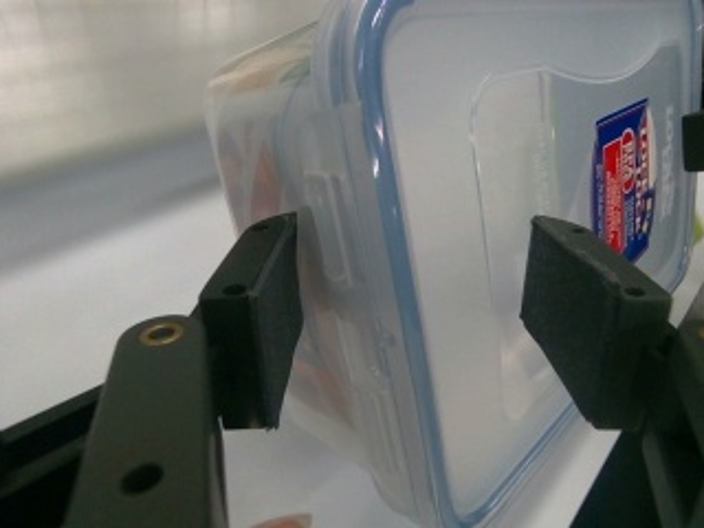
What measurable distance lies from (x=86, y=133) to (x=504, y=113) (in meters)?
0.23

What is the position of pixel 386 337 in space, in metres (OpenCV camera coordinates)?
(0.007, 0.015, 0.097)

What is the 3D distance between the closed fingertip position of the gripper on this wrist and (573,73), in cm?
8.2

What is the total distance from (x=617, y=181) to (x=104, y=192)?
0.24m

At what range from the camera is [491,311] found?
0.12 meters

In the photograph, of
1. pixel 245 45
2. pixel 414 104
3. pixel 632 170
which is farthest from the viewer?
pixel 245 45

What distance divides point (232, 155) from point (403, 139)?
0.06 metres

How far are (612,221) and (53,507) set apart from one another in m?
0.18

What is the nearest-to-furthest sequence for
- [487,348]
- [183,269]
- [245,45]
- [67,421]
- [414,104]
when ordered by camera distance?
[67,421] → [414,104] → [487,348] → [183,269] → [245,45]

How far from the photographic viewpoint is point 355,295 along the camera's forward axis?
0.331 feet

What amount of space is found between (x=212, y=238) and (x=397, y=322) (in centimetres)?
17.9

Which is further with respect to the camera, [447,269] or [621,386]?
[447,269]

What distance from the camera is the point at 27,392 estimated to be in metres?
0.19

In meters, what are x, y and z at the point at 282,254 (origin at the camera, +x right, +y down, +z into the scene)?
(-0.013, -0.002, 0.095)

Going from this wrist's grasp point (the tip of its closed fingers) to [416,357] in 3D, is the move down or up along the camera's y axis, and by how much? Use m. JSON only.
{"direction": "down", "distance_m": 0.023}

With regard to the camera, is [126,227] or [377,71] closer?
[377,71]

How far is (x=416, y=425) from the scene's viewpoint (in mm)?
98

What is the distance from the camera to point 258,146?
0.386ft

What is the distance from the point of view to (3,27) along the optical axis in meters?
0.29

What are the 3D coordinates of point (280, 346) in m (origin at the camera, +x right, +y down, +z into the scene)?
(-0.013, 0.015, 0.089)

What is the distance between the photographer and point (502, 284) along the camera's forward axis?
0.12 meters

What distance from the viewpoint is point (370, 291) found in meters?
0.10

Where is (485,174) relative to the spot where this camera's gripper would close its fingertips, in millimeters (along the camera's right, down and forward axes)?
(19, -16, 3)

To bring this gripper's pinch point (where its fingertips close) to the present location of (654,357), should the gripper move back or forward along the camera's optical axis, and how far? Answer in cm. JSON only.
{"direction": "back", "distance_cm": 3.4}

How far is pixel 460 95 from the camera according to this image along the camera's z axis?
0.10 meters

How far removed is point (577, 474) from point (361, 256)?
0.19m

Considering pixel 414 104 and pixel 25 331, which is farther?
pixel 25 331
